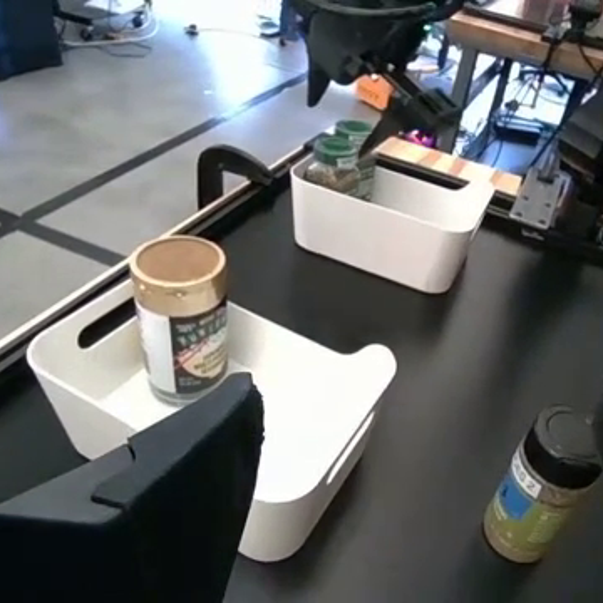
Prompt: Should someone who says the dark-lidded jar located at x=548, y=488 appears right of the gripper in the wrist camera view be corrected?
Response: no

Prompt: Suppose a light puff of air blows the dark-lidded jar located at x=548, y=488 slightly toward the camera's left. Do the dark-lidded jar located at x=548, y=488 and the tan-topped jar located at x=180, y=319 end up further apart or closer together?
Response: closer together

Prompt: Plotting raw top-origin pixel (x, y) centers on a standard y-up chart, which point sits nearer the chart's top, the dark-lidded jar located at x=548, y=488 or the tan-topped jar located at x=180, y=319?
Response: the dark-lidded jar

